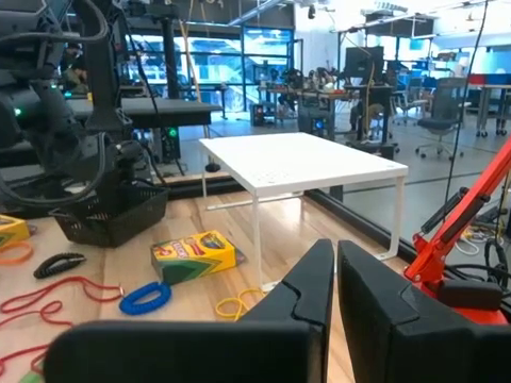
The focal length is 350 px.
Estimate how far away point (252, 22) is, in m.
3.87
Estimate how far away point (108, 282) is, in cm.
43.4
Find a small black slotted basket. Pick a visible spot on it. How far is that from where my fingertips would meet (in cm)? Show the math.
Where the fingertips would meet: pixel (341, 254), depth ~ 10.9 cm
Small black slotted basket: pixel (100, 222), depth ~ 49.4 cm
Forward = object depth - fingertip depth = 49.4 - 10.9 = 38.5 cm
Right of the fingertips ~ -30.9 cm
Down from the fingertips ~ 2.1 cm
Straight-line distance = sqrt(forward**2 + right**2 + down**2) = sqrt(38.5**2 + (-30.9)**2 + 2.1**2) = 49.4 cm
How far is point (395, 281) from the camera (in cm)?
7.6
